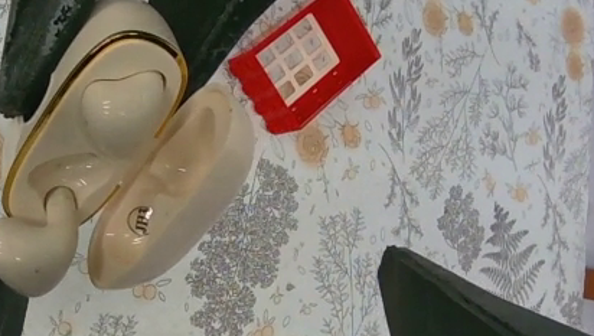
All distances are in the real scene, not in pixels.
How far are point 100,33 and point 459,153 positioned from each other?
19.22 inches

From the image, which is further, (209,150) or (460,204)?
(460,204)

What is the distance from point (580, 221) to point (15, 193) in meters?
0.646

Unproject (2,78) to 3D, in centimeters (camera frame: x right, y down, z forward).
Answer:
(-6.3, -1.9, 12.6)

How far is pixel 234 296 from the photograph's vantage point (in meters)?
0.427

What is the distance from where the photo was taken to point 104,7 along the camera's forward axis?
12.1cm

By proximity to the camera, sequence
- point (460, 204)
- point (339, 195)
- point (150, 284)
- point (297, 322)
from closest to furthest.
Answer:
1. point (150, 284)
2. point (297, 322)
3. point (339, 195)
4. point (460, 204)

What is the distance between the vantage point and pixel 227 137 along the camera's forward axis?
118mm

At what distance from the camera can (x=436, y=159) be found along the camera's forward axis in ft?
1.815

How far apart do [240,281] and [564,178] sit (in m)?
0.383

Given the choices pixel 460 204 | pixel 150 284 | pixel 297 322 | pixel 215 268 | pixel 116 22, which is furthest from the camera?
pixel 460 204

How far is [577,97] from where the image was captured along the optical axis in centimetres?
68.0

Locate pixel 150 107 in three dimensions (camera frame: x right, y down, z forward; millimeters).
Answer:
(-29, -12, 120)

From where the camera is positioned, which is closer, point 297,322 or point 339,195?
point 297,322

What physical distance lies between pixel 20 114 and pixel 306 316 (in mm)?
364

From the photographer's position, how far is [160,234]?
0.123 m

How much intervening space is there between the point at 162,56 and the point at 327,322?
0.384m

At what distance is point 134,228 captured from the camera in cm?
12.8

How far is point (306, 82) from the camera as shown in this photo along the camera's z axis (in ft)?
1.554

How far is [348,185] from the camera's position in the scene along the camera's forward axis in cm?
49.4

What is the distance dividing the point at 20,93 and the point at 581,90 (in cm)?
66.5

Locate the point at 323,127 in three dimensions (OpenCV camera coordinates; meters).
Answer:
(0.018, -0.030, 0.483)
